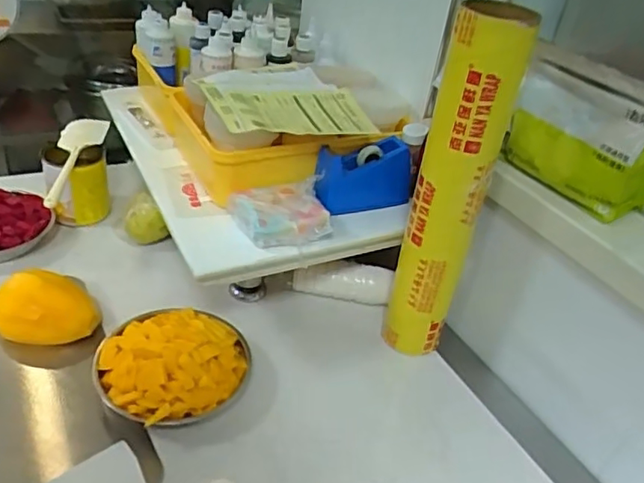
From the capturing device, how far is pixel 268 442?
67.8 cm

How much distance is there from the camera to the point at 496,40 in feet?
1.871

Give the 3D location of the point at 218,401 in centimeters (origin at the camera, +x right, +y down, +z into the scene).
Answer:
(-12.3, 19.0, 68.2)

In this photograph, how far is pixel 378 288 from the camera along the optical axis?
2.871 ft

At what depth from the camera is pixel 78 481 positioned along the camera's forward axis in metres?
0.622

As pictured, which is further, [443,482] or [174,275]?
[174,275]

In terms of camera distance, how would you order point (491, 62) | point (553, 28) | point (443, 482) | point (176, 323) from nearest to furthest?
point (491, 62)
point (443, 482)
point (176, 323)
point (553, 28)

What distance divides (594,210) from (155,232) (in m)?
0.641

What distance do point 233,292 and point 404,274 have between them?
271mm

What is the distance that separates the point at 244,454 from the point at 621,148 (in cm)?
54.4

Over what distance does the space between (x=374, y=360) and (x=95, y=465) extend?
37.9cm

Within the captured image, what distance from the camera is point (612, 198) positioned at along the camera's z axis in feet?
2.175

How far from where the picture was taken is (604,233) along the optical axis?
0.647m

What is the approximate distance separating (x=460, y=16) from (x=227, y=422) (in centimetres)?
53.1

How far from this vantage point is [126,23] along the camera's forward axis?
6.073 ft

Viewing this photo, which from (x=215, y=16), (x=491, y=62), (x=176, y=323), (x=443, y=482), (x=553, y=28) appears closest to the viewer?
(x=491, y=62)

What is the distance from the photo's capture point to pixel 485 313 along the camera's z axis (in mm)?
875

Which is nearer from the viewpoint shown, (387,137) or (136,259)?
(387,137)

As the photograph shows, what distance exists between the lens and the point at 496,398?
852mm

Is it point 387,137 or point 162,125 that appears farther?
point 162,125

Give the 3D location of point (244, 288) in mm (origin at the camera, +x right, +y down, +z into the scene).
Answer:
(-117, 71, 875)

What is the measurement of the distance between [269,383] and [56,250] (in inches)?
17.19

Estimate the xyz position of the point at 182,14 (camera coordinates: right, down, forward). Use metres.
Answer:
(-0.257, -0.418, 1.057)
